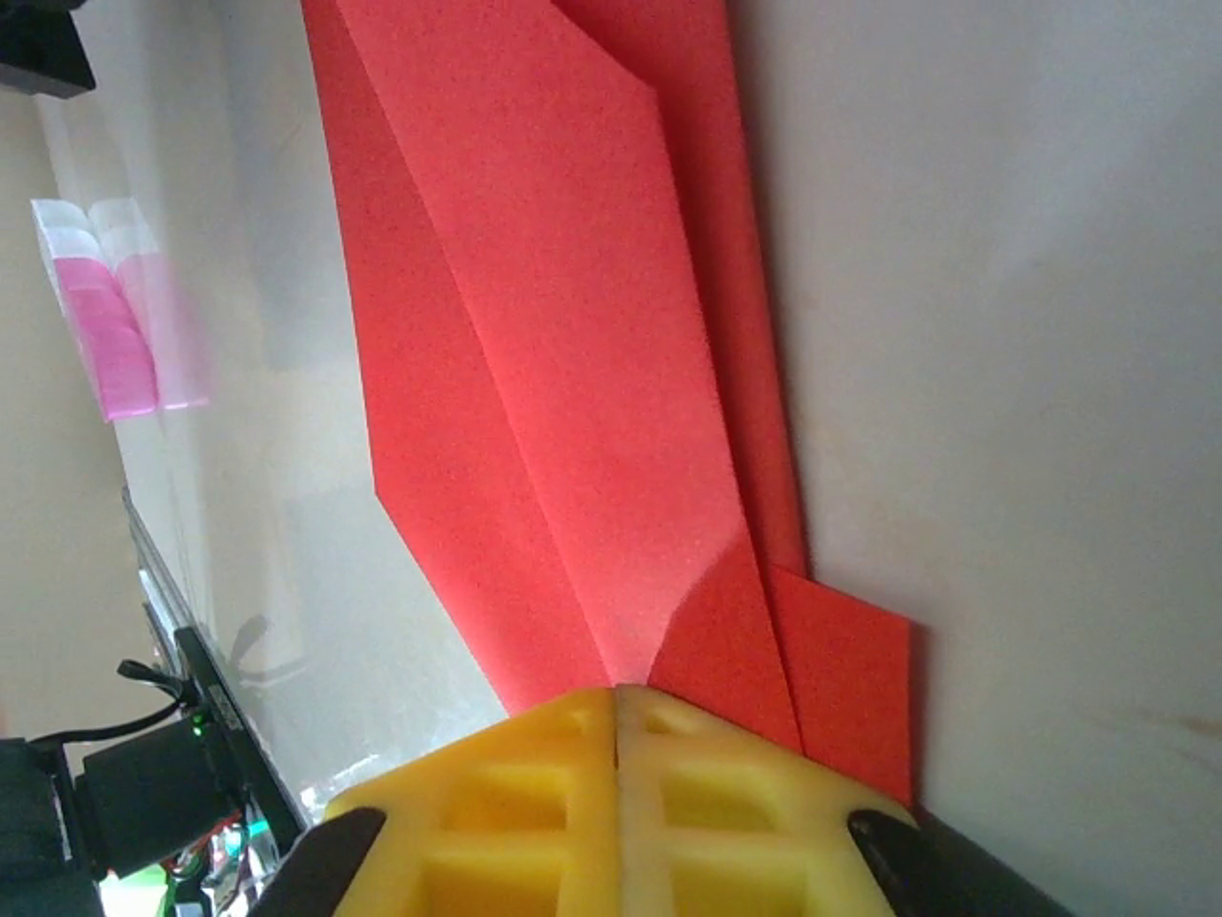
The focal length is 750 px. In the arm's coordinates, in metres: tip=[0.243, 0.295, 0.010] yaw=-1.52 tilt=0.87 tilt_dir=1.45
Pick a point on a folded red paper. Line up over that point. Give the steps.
Folded red paper: at (554, 344)
Where the gripper would land: (644, 712)
Gap right in the image ≈ -0.010 m
Gap up in the image ≈ 0.048 m
Image right, in the arm's axes = (cos(yaw), sin(yaw)) = (cos(-1.52), sin(-1.52)) = (0.051, -0.999)
Image up, in the arm's axes = (-sin(yaw), cos(yaw)) = (0.999, 0.051)
Move = gap right * image right + gap up * image up = -0.010 * (0.051, -0.999) + 0.048 * (0.999, 0.051) = (0.047, 0.012) m
New position = tip + move = (0.243, 0.295) + (0.047, 0.012) = (0.290, 0.307) m
Length of the move = sqrt(0.047^2 + 0.012^2) = 0.049 m
Already lined up (within 0.02 m)? 0.049 >= 0.02, so no
